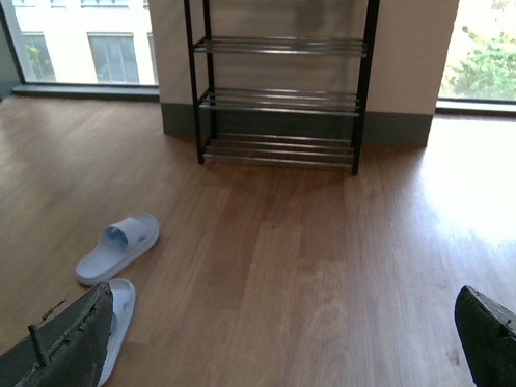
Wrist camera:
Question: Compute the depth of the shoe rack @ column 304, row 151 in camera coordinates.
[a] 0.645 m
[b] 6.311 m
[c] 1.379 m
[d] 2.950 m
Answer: [c]

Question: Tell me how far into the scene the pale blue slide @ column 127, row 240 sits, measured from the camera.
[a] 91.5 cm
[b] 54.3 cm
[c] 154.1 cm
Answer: [a]

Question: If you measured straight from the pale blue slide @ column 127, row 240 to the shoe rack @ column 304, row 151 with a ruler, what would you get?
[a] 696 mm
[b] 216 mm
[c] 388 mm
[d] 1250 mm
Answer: [a]

